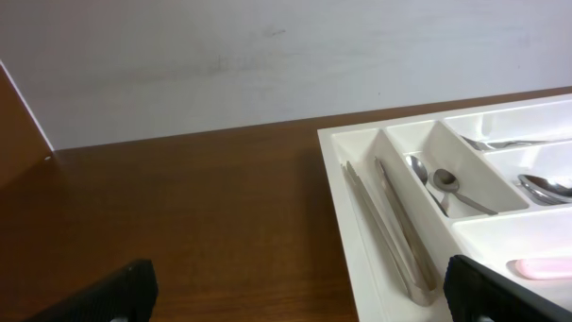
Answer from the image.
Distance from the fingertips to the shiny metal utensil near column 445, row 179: 33.9cm.
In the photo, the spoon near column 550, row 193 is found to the right of the gripper.
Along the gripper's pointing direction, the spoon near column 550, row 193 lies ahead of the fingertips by 20.1cm.
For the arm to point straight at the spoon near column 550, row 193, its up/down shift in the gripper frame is 9.3cm down.
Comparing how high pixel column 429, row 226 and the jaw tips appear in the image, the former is higher.
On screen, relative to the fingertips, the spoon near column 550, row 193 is higher.
